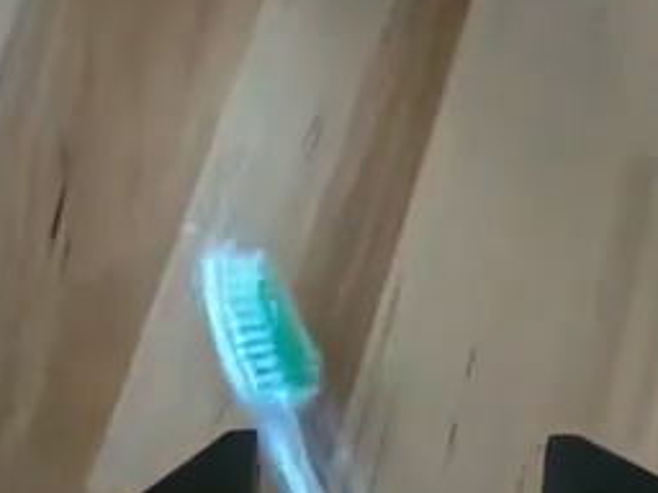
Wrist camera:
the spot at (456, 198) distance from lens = 19 cm
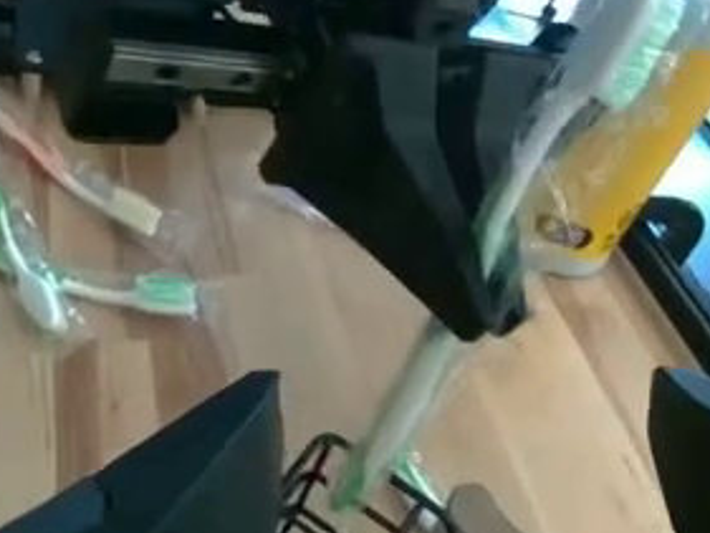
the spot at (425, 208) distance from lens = 21 cm
